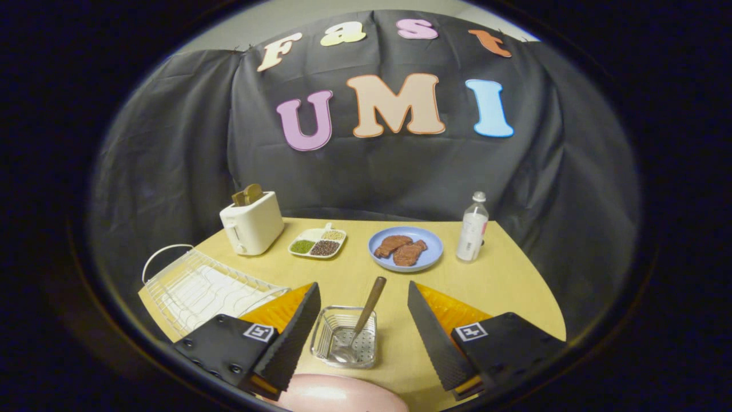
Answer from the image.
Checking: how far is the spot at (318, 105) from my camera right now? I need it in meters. Approx. 0.650 m
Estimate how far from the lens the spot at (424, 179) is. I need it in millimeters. Approx. 685 mm
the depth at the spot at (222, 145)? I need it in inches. Approx. 30.9 in
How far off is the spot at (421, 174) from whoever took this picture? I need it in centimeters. Approx. 68.1 cm
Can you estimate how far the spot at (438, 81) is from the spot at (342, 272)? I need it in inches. Approx. 32.6 in
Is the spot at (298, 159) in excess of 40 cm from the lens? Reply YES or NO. YES
